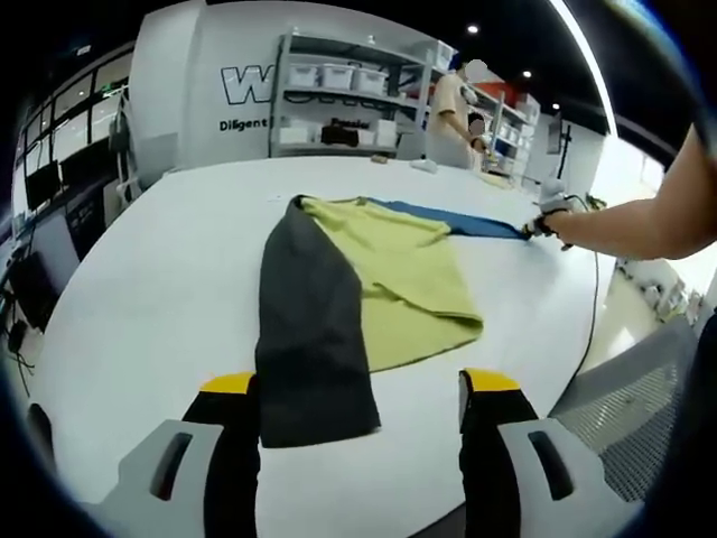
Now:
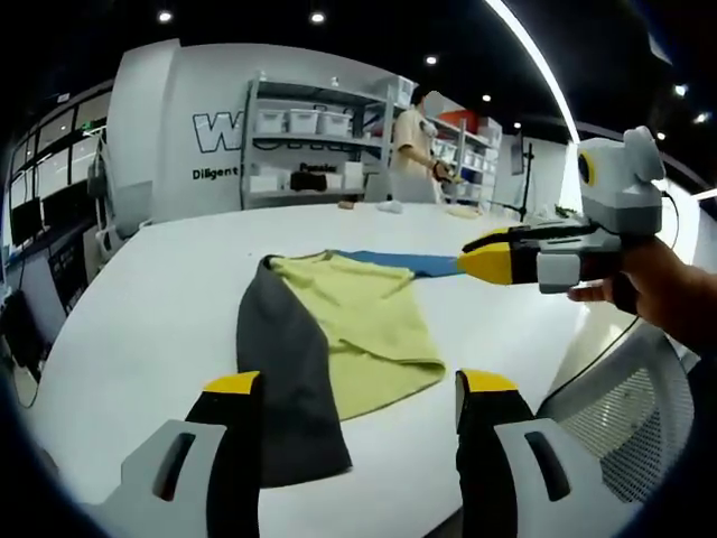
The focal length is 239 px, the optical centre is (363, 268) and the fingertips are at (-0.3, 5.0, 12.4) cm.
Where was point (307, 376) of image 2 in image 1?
[336, 319]
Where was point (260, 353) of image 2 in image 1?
[286, 292]
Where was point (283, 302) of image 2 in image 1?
[314, 241]
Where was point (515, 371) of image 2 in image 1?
[546, 343]
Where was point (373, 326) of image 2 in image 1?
[409, 274]
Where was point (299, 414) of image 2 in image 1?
[326, 362]
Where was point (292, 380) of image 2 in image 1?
[321, 323]
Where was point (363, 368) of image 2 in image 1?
[398, 315]
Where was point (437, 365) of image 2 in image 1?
[475, 322]
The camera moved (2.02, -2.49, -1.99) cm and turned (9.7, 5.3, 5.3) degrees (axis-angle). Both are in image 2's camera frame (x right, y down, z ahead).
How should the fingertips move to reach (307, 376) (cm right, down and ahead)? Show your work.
Match in image 1: (336, 319)
Lens distortion: too large to triangulate
Depth by eye: about 21.9 cm
Right of the camera: about -5.7 cm
Down from the camera: about 10.8 cm
From the fingertips = (right, down, depth) - fingertips = (-5.7, 10.8, 21.9) - (-0.3, 5.0, 12.4) = (-5.4, 5.8, 9.5) cm
Is that point where the fingertips would close? no
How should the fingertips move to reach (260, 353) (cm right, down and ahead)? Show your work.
Match in image 1: (286, 292)
Lens distortion: too large to triangulate
Depth by eye: about 23.5 cm
Right of the camera: about -11.5 cm
Down from the camera: about 9.4 cm
From the fingertips = (right, down, depth) - fingertips = (-11.5, 9.4, 23.5) - (-0.3, 5.0, 12.4) = (-11.2, 4.4, 11.1) cm
Is that point where the fingertips would close? no
